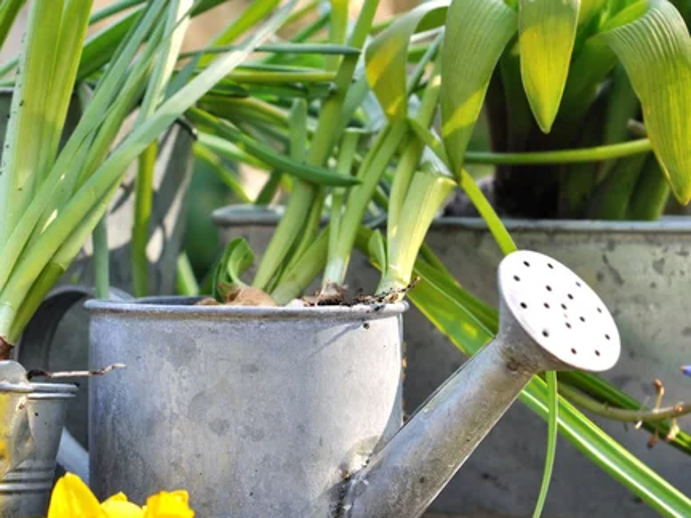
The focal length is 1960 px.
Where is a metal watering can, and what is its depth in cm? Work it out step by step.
Pixel: (317, 410)
Edges: (91, 448), (615, 362)
Size in pixels = √((615 - 91)² + (448 - 362)²) = 531 px
Actual size ≈ 21.6 cm
Distance = focal length · actual size / size in pixels = 1960 · 21.6 / 531 = 79.7 cm
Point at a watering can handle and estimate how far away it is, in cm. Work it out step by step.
Pixel: (43, 346)
Edges: (56, 288), (64, 469)
Size in pixels = √((64 - 56)² + (469 - 288)²) = 181 px
Actual size ≈ 8.3 cm
Distance = focal length · actual size / size in pixels = 1960 · 8.3 / 181 = 89.9 cm
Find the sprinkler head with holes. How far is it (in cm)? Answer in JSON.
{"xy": [477, 398], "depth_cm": 77.3}
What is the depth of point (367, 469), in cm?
80.4
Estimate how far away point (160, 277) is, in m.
1.048
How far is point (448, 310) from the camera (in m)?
0.889
